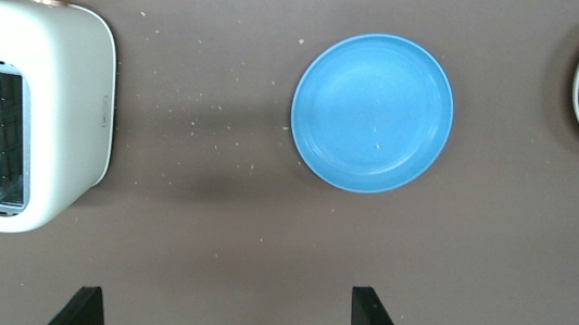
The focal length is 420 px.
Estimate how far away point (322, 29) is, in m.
0.517
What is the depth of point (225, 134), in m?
0.550
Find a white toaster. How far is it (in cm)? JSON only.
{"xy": [12, 126], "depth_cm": 41.3}
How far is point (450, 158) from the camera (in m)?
0.554
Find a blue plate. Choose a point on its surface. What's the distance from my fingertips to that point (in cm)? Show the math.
Where the fingertips would meet: pixel (229, 295), depth ≈ 16.4 cm
Blue plate: pixel (373, 113), depth ≈ 53.3 cm
Forward = object depth − fingertip depth = 53.3 − 16.4 = 36.9 cm
Right of the fingertips ≈ 15.9 cm
Down from the fingertips ≈ -9.1 cm
Total distance = √(forward² + right² + down²) = √(36.9² + 15.9² + (-9.1)²) = 41.2 cm
